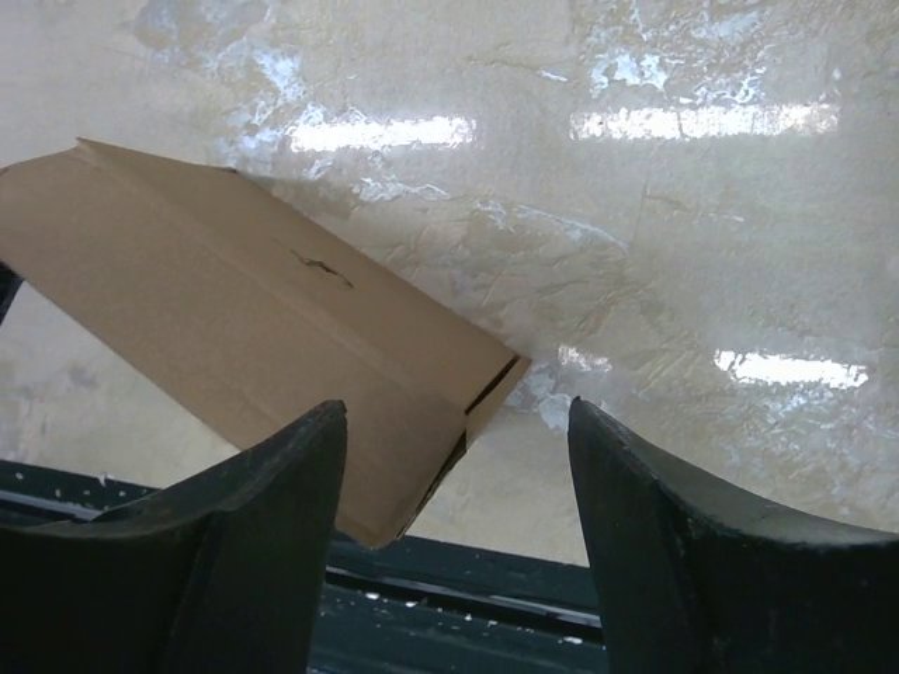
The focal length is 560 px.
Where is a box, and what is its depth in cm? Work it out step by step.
Pixel: (254, 316)
Edge pixels: (52, 156), (454, 460)
Span in pixels = √((454 − 52)² + (460 − 156)²) = 504 px
Real span ≈ 17.3 cm
Distance = focal length × real span ÷ span in pixels = 560 × 17.3 ÷ 504 = 19.2 cm
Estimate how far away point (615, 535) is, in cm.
10.4
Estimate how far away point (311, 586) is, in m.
0.114
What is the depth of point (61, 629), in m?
0.049
